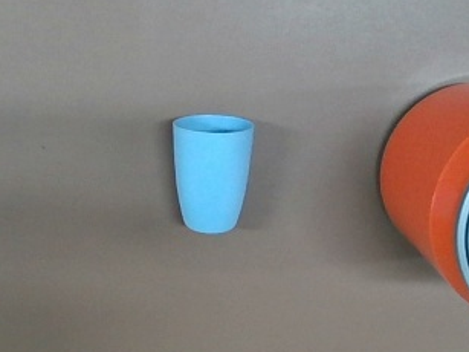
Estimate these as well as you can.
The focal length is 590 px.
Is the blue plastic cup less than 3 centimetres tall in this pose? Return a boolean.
false
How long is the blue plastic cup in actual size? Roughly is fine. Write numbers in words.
twelve centimetres
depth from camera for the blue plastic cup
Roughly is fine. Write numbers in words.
fifty-five centimetres
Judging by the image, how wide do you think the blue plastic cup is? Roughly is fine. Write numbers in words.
seven centimetres
